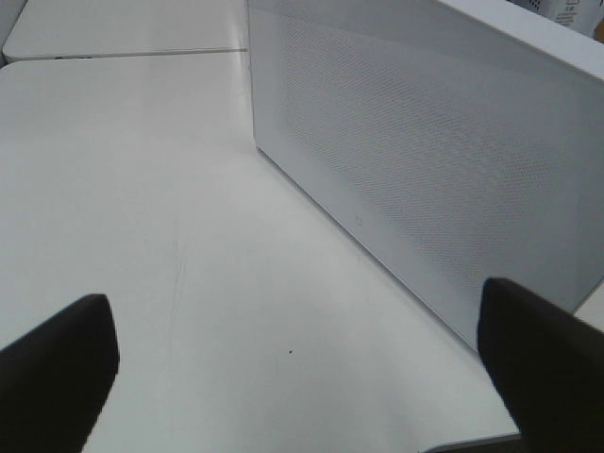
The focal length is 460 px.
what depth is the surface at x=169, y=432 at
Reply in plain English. Looking through the camera, the surface at x=169, y=432 is about 13.5 inches away.
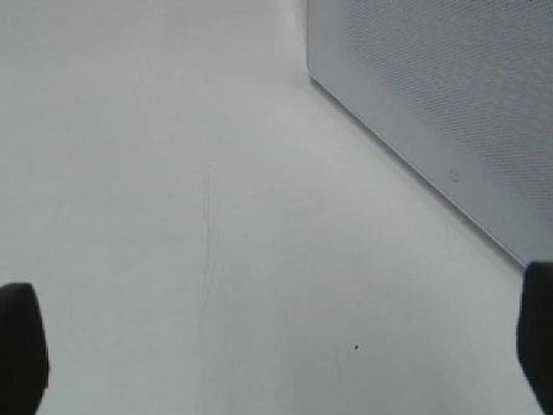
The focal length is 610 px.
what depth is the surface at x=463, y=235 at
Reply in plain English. Looking through the camera, the surface at x=463, y=235 is about 17.2 inches away.
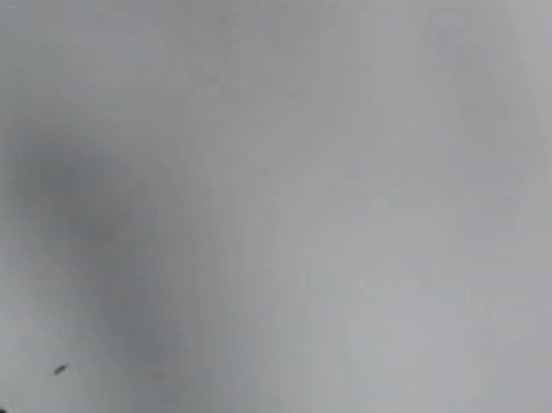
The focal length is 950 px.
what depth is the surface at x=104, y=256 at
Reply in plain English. Looking through the camera, the surface at x=104, y=256 is about 11.2 inches away.
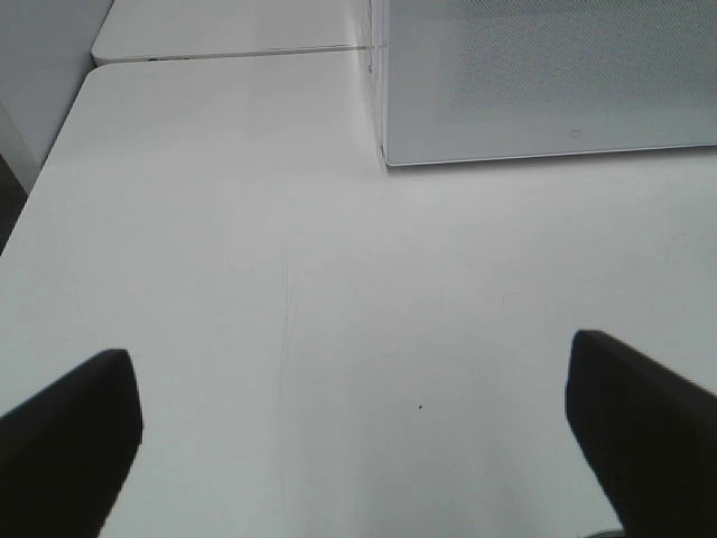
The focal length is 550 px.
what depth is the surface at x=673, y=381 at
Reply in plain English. Looking through the camera, the surface at x=673, y=381 is about 3.8 inches away.
